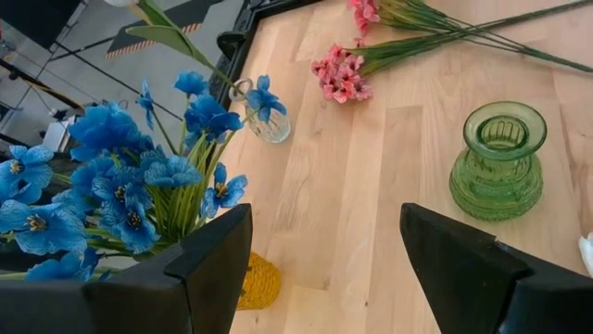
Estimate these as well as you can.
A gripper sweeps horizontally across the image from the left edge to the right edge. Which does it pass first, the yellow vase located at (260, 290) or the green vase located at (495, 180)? The yellow vase.
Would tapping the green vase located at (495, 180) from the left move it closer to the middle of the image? No.
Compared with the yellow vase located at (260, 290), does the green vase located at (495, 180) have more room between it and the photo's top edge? No.
